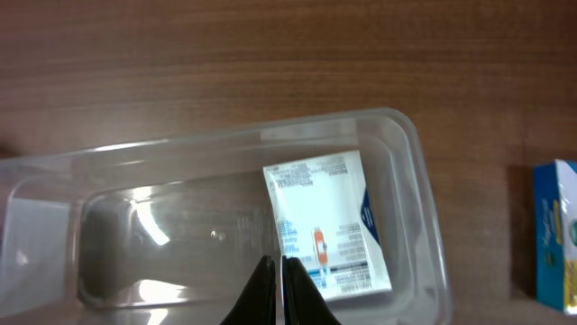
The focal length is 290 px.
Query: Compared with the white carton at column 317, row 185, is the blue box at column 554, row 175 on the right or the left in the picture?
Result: right
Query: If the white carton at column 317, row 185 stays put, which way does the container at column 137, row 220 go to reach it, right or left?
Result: right
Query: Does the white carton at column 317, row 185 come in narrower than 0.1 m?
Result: yes
